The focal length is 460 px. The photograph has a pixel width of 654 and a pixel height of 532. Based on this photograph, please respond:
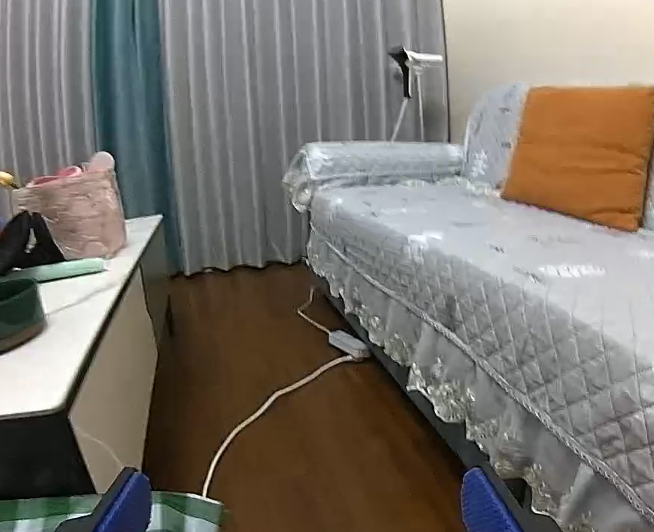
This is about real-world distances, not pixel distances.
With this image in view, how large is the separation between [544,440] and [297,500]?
1.506 ft

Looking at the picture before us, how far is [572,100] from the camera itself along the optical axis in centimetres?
114.4

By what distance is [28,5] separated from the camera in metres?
1.65

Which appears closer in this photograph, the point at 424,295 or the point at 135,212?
the point at 424,295

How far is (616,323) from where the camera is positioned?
1.430ft

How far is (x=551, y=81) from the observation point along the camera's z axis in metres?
1.46

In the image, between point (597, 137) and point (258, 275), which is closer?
point (597, 137)

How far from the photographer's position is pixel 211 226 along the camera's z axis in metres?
2.21

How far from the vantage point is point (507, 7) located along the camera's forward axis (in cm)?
162.8

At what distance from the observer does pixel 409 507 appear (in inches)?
28.19

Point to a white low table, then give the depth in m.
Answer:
(35, 379), 0.366 m

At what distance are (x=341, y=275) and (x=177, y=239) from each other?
3.643 ft

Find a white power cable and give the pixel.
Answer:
[253,417]

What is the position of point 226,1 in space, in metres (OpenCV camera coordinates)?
(-0.456, -1.316, 1.947)

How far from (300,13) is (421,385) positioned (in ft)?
6.43

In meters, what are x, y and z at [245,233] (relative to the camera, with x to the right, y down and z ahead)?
(-0.399, -0.169, 2.256)

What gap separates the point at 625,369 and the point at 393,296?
2.003ft

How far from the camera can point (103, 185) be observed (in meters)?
0.86

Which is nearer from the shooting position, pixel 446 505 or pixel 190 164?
pixel 446 505

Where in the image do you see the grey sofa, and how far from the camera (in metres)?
(604, 328), 0.437 metres
